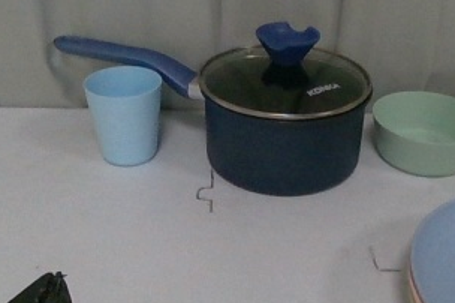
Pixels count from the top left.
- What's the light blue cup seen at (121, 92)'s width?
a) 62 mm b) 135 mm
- a
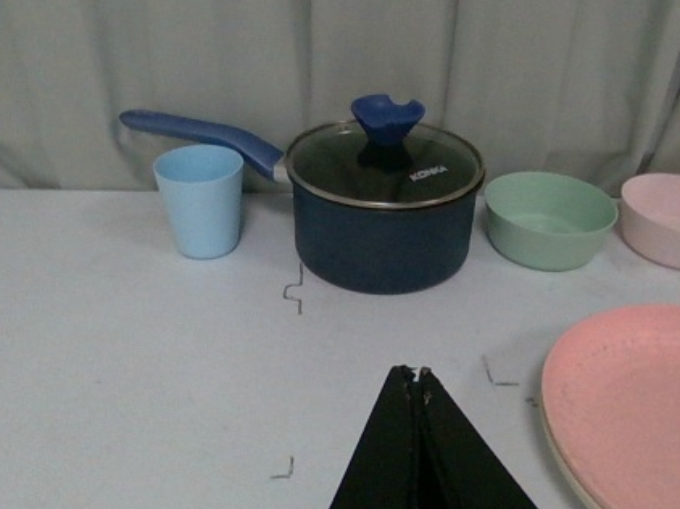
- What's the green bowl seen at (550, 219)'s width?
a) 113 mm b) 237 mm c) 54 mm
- a
